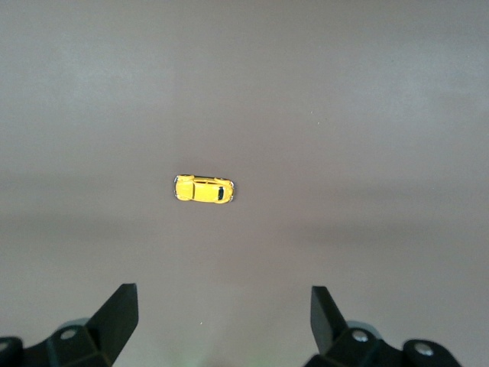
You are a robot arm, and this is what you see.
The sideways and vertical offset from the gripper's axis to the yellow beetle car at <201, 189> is 6.7 cm left and 0.9 cm up.
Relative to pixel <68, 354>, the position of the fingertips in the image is higher.
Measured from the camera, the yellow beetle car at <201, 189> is 53.2 cm away.
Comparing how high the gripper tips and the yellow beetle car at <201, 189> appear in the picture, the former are lower.
